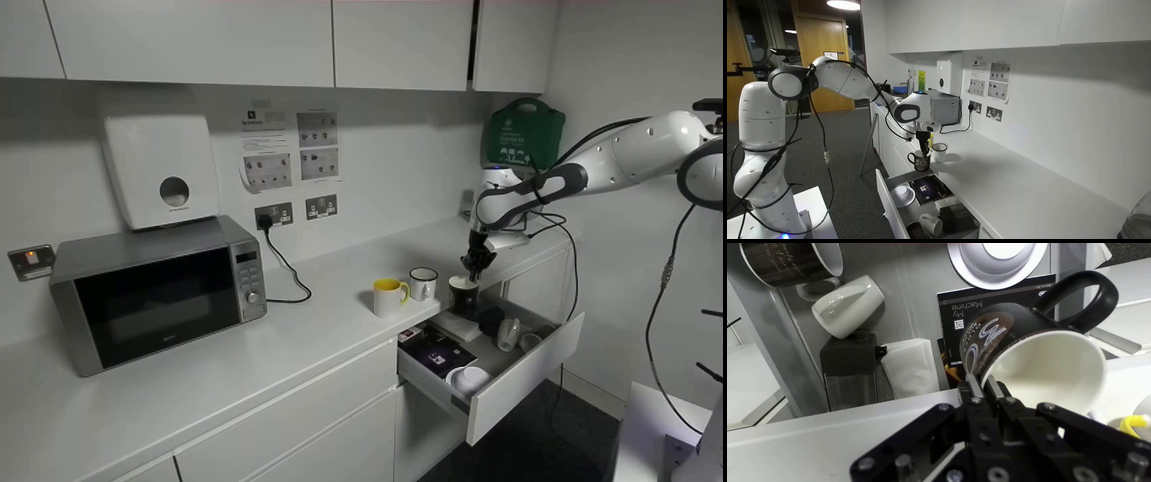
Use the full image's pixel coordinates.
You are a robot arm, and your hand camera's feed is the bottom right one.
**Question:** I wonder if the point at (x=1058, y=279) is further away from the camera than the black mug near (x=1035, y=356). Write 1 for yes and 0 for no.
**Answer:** 1

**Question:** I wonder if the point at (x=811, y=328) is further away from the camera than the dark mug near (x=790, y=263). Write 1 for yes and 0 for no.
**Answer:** 1

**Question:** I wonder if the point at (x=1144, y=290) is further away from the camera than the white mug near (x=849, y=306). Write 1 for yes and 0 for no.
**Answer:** 1

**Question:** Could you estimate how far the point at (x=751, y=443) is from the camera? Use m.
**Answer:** Roughly 0.294 m.

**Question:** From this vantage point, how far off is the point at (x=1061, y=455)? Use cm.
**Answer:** Estimated at 7.7 cm.

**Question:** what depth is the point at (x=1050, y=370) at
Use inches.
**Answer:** It's roughly 8.0 in from the lens.

